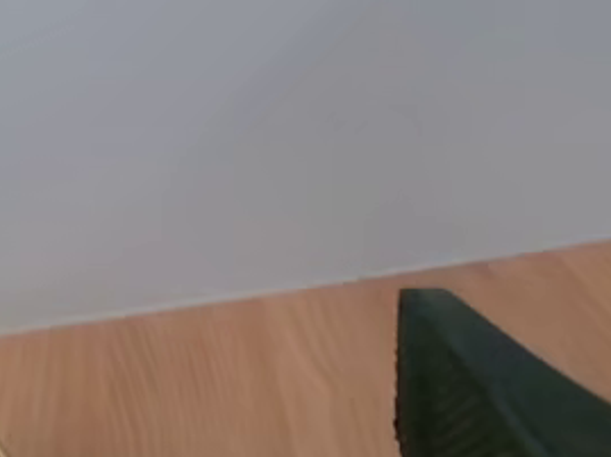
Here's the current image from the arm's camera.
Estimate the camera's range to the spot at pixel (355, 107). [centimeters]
48.9
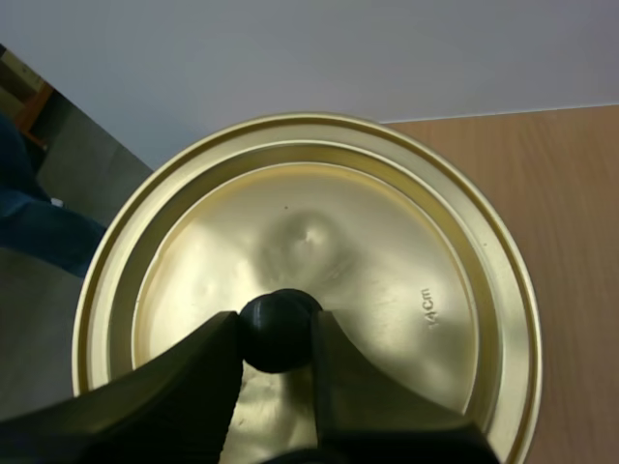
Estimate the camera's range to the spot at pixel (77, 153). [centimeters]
183.2
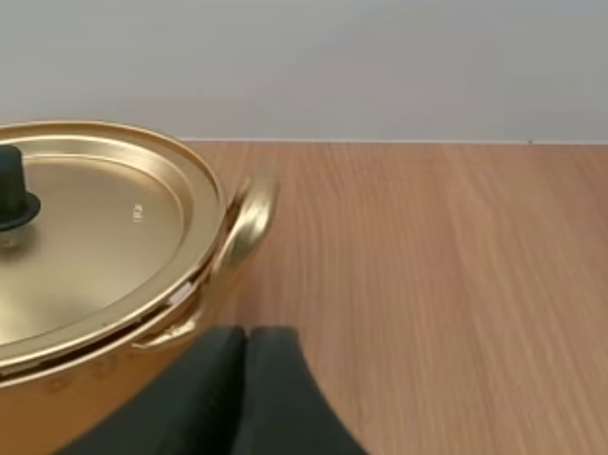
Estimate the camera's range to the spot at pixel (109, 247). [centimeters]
27.7
